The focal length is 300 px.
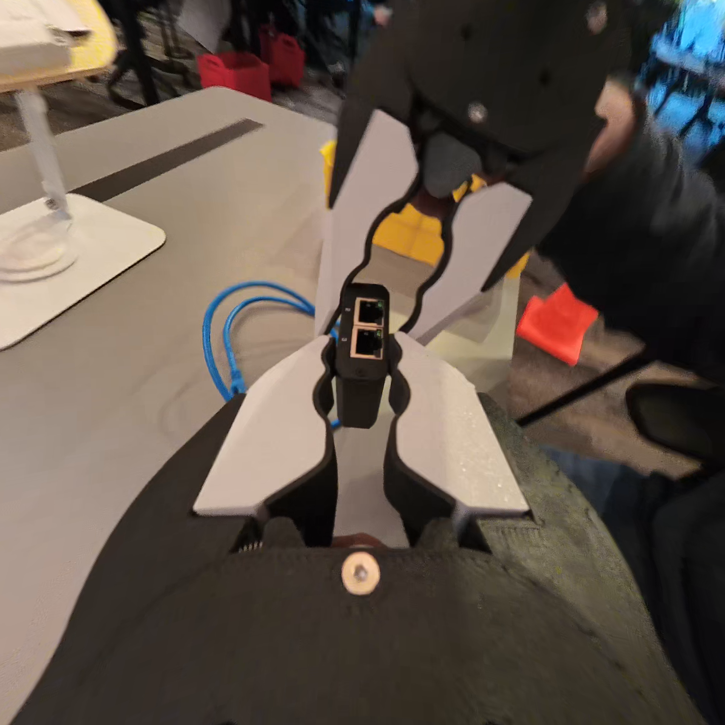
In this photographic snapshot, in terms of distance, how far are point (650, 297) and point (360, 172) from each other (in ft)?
0.851

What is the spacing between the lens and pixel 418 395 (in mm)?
91

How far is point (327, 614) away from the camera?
0.045 meters

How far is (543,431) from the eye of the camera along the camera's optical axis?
1176 millimetres

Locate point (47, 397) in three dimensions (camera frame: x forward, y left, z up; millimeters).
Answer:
(253, 261, -29)

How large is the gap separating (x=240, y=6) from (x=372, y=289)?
3549 mm

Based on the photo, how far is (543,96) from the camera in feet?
0.356

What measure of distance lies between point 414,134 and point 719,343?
313 millimetres

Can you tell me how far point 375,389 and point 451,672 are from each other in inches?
3.51

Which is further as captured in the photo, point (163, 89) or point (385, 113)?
point (163, 89)

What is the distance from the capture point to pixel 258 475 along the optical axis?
6.9 cm

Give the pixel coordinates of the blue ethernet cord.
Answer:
(225,333)

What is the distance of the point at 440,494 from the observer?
0.064 meters

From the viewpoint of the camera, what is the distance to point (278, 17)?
100.76 inches

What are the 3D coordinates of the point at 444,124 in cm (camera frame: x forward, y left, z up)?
(12.2, -3.3, 9.6)

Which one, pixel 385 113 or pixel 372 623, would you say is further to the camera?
pixel 385 113

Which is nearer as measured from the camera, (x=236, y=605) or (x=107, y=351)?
(x=236, y=605)

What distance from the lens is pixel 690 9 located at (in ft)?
11.425
